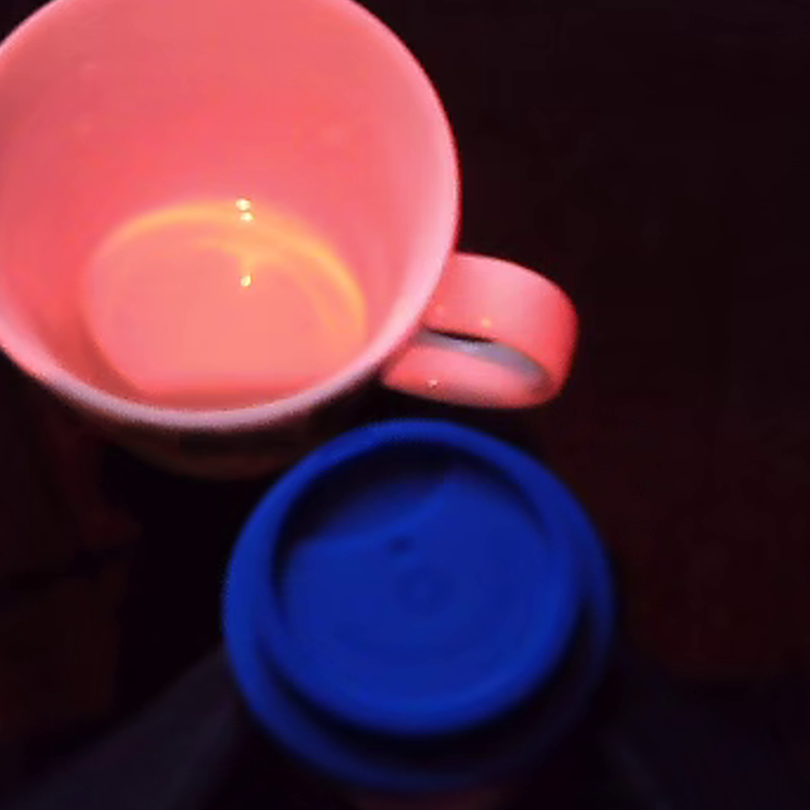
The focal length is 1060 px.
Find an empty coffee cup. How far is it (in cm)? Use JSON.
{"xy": [199, 194], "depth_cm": 23.4}
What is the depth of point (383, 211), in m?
0.211
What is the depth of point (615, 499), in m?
0.249
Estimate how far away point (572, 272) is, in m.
0.264
